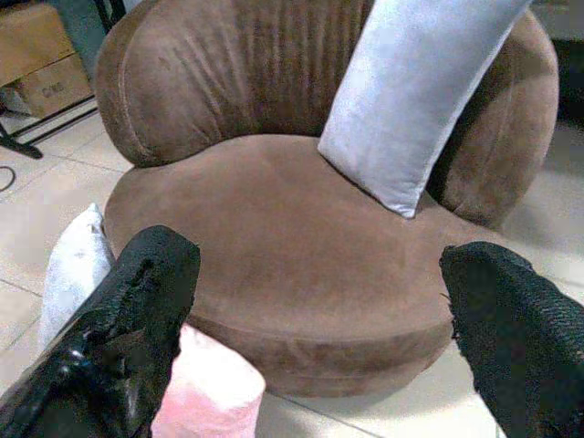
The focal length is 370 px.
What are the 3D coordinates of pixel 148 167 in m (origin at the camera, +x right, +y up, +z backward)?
(-0.326, 0.109, -0.832)

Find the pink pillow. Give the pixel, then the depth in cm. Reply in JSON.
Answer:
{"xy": [204, 391], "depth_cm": 50.8}

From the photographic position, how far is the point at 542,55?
0.584 metres

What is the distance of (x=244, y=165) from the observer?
79.2 centimetres

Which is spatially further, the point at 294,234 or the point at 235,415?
the point at 294,234

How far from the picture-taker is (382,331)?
526mm

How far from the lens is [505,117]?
1.887 ft

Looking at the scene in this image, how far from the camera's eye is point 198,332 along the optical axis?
1.874ft

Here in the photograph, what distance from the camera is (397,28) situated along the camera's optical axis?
0.566 meters

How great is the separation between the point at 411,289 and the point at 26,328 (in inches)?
39.18

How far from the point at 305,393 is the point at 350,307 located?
27.3 cm

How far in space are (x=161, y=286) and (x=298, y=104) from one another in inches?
33.10

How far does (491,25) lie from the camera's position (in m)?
0.500

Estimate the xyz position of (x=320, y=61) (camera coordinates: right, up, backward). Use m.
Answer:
(0.061, 0.341, -0.819)

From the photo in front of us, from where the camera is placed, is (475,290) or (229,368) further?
(229,368)

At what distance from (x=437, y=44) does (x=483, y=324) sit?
548 millimetres

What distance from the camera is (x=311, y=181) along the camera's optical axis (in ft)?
2.408

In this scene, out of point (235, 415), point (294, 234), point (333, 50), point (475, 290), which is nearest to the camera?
point (475, 290)
